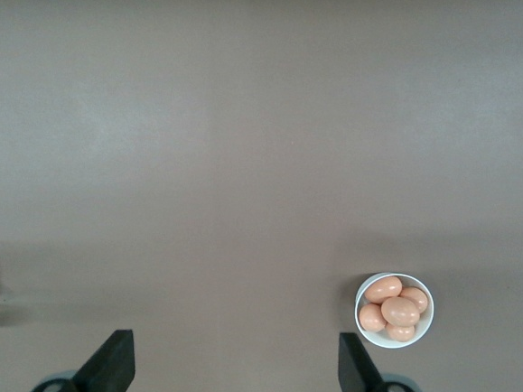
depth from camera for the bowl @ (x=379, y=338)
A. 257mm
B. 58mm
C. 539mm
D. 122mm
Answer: C.
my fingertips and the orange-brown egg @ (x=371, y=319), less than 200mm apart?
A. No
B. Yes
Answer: A.
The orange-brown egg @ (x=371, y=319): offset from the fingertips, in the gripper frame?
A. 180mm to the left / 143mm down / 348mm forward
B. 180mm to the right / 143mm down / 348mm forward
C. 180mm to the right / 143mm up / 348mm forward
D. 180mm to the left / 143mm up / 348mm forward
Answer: B.
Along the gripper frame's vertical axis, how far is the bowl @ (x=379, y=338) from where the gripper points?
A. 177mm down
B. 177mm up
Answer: A.
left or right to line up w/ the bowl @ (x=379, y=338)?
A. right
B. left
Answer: A.
